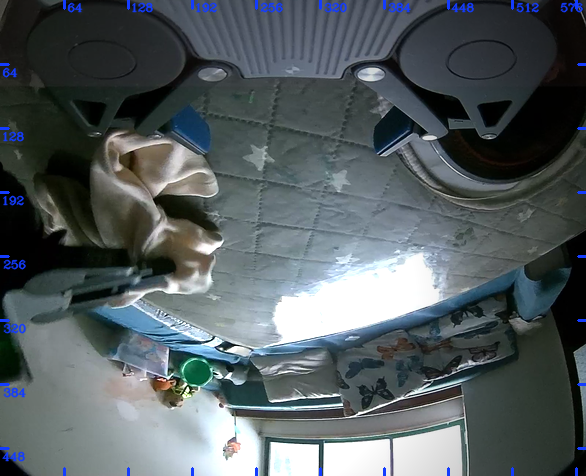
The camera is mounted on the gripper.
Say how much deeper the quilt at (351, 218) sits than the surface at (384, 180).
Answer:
3.6 cm
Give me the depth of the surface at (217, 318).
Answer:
45.1 cm
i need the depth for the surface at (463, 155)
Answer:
20.2 cm
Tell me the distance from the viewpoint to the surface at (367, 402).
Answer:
135.5 cm
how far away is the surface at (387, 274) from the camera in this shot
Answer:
33.1 cm
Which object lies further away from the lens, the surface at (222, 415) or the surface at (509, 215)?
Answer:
the surface at (222, 415)
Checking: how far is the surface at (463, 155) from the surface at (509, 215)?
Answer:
12.9 cm
